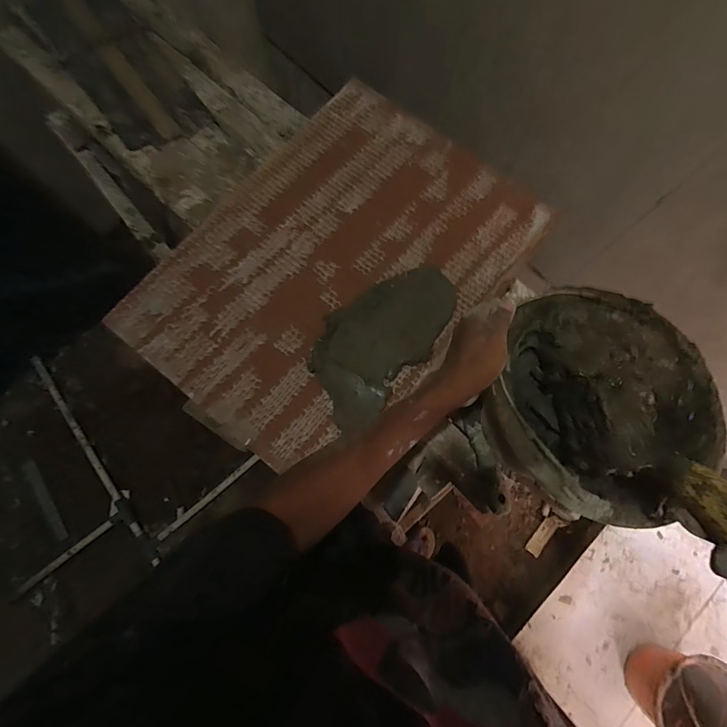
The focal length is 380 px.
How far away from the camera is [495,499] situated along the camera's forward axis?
1.601 ft

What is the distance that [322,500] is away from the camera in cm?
37.6

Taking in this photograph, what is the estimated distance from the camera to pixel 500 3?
677 mm

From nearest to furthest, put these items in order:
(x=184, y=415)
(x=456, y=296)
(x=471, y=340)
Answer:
1. (x=471, y=340)
2. (x=456, y=296)
3. (x=184, y=415)

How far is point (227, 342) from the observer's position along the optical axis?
0.576 meters

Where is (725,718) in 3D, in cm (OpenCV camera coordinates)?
(100.1, 98.3, 100.4)

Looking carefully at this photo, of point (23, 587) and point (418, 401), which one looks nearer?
point (418, 401)

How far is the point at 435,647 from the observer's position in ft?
0.989

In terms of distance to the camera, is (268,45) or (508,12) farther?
(268,45)

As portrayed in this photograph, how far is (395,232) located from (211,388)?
1.228 feet

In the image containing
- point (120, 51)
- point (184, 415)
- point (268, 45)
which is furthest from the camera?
point (184, 415)

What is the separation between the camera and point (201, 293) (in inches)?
23.73

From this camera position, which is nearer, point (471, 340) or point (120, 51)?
point (471, 340)

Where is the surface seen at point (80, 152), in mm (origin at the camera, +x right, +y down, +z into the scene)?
(-563, -419, 777)

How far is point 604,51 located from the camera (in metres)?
0.590

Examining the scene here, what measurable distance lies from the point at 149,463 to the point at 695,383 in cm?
166.3

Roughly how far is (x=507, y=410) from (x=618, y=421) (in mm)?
93

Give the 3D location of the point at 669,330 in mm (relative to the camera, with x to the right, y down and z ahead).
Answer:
(350, -38, 430)

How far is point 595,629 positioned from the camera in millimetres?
1211

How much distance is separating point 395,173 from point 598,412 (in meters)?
0.503

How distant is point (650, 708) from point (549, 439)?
1.329 m

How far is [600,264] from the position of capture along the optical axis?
2.755ft

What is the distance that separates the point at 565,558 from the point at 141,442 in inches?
65.14
